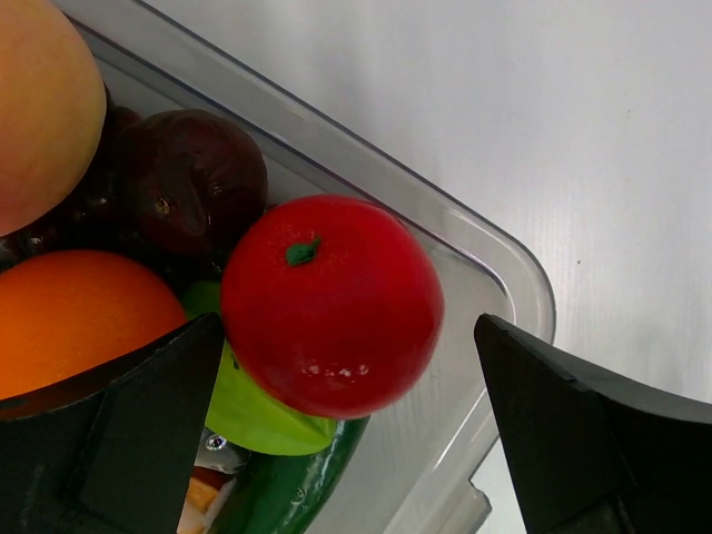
Sideways, where's the red toy fruit @ <332, 303> compared to the fingertips?
Answer:
It comes to 0.2 inches to the left.
